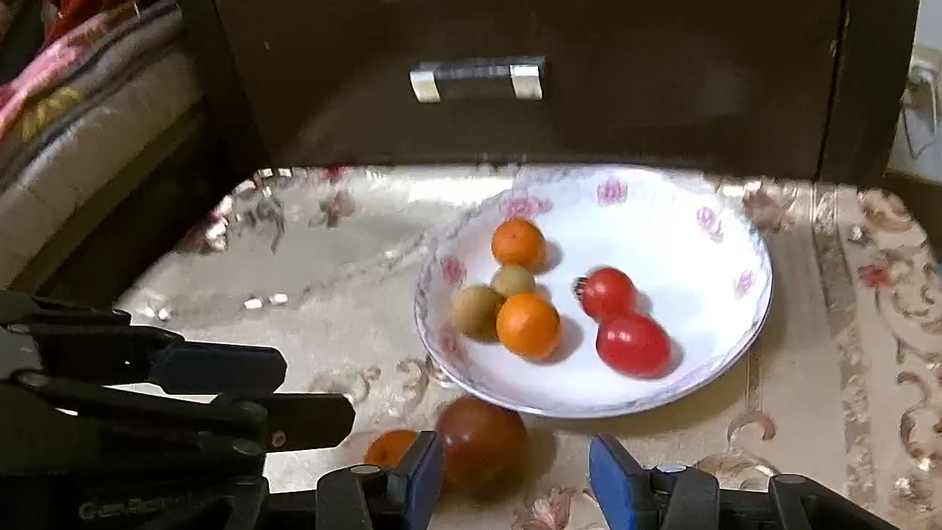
Question: To grasp the small red tomato at 629,344, what opening width is needed?
(1) 59mm
(2) 103mm
(3) 20mm
(4) 34mm
Answer: (4)

Question: How far is the white plate from me, looking through this camera?
(1) 158mm
(2) 85mm
(3) 295mm
(4) 45mm
Answer: (3)

